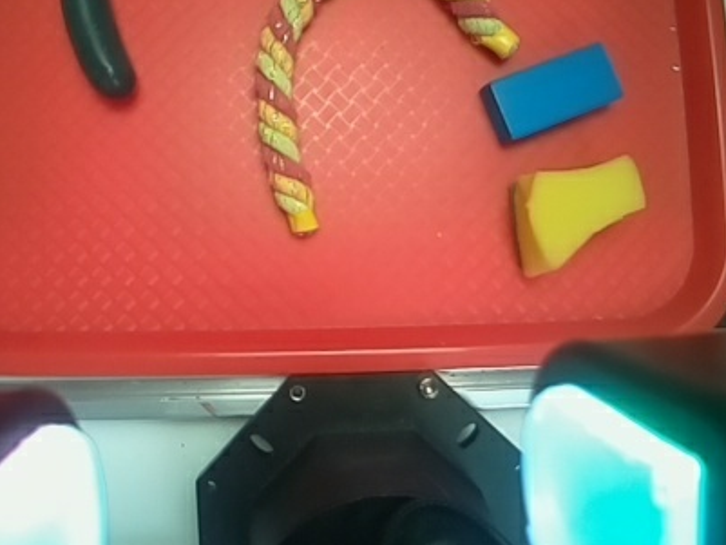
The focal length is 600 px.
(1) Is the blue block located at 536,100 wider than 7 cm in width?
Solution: No
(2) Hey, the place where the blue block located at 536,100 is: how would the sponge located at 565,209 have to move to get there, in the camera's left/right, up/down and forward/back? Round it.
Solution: 1 cm left, then 5 cm up, then 1 cm forward
